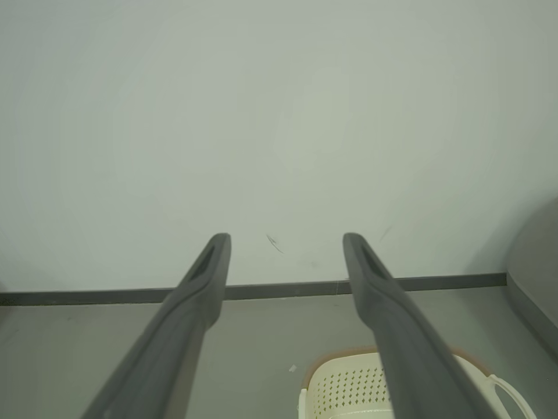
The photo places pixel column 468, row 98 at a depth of 46.4 centimeters.
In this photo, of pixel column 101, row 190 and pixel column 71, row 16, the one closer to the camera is pixel column 71, row 16.
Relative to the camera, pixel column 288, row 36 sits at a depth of 41.6 centimeters.
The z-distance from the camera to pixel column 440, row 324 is 63.4 centimeters.
